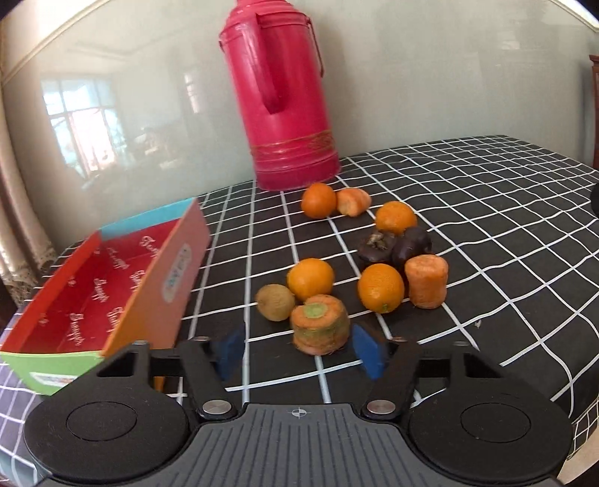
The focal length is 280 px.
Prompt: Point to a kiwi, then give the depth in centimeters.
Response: (275, 302), 18.5 cm

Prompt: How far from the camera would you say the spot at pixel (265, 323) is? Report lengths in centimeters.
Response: About 19.5 cm.

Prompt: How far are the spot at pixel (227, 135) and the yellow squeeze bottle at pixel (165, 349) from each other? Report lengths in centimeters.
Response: I can't find the yellow squeeze bottle in this picture.

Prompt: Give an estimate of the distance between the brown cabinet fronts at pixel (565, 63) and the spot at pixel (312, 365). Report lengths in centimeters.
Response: I'd need a view that shows the brown cabinet fronts, and this one doesn't.

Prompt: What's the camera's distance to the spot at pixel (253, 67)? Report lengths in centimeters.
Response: The depth is 30.1 cm.

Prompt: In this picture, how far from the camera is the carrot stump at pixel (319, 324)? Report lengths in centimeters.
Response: It's about 15.3 cm away.

